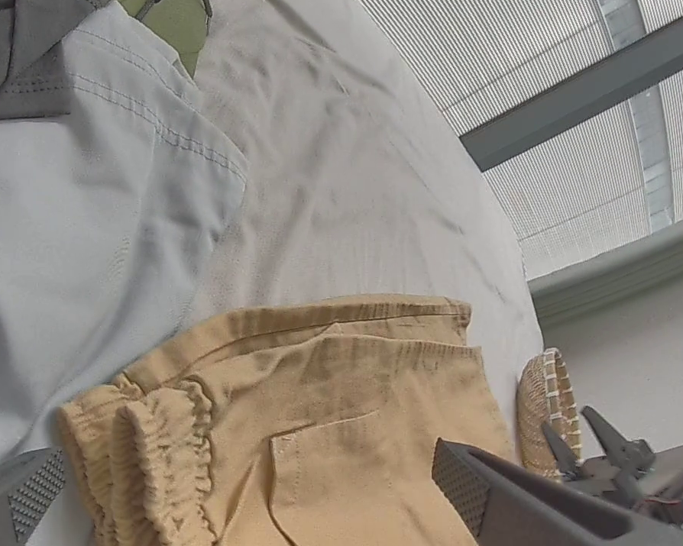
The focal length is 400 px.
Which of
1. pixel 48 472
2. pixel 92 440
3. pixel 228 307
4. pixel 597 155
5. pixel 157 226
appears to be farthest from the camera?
pixel 597 155

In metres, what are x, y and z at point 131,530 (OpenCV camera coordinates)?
(-0.055, 0.075, 0.090)

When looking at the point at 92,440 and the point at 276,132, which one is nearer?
the point at 92,440

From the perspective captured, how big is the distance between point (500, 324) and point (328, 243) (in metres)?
0.564

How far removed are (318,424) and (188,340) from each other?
0.265 ft

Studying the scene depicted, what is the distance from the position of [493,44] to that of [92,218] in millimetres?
1435

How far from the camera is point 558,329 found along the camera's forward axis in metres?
2.048

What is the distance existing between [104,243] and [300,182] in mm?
201

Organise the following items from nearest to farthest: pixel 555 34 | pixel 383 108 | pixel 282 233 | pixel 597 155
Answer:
pixel 282 233
pixel 383 108
pixel 555 34
pixel 597 155

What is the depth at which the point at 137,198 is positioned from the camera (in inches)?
5.78

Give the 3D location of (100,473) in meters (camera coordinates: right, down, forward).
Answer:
(-0.071, 0.064, 0.100)

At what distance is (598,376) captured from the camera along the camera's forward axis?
1830 millimetres

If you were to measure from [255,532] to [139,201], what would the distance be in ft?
0.470

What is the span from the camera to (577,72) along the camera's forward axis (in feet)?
4.178

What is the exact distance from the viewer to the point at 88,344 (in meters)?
0.120

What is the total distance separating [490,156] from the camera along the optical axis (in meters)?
1.429

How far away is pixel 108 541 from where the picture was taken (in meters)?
0.096

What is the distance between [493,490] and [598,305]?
2.244 metres

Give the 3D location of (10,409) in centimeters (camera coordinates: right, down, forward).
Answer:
(-9.2, 4.1, 8.4)

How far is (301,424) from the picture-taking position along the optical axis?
0.184 meters

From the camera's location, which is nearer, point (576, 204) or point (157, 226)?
point (157, 226)

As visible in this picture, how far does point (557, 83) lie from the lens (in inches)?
51.64

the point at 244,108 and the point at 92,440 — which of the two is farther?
the point at 244,108
